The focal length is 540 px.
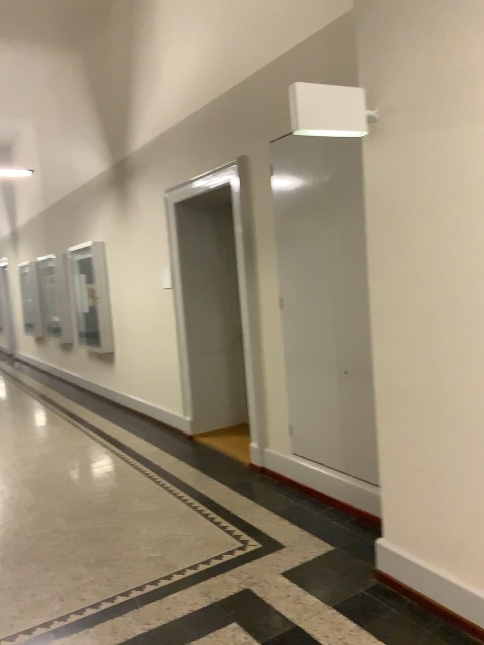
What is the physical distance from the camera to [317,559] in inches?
114

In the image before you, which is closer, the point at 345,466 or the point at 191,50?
the point at 345,466

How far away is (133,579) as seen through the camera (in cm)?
288

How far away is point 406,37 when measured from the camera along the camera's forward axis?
228 centimetres

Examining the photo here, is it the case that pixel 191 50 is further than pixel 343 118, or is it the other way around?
pixel 191 50

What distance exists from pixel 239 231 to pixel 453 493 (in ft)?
8.74

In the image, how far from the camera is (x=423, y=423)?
7.83ft

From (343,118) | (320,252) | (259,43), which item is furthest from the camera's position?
(259,43)

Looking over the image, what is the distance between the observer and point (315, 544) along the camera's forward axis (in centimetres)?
308

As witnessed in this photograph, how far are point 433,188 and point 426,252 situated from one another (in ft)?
0.86

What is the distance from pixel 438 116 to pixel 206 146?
2868 mm

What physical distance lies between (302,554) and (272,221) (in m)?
2.27

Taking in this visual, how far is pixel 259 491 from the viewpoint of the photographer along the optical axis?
3916 mm

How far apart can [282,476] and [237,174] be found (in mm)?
2401

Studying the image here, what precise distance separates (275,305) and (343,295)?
806 mm

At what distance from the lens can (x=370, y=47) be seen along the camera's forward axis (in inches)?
98.0

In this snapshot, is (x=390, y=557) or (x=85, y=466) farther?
(x=85, y=466)

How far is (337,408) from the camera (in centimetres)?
357

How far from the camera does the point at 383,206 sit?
248 cm

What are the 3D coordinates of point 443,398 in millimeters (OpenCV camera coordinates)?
(861, 351, 2287)

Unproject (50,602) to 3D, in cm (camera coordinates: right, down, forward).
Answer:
(-97, 146, 273)

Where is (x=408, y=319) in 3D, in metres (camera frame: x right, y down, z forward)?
(0.75, 0.02, 2.42)

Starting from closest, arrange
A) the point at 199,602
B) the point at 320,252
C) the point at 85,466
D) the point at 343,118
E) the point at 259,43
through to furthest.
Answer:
the point at 343,118 → the point at 199,602 → the point at 320,252 → the point at 259,43 → the point at 85,466
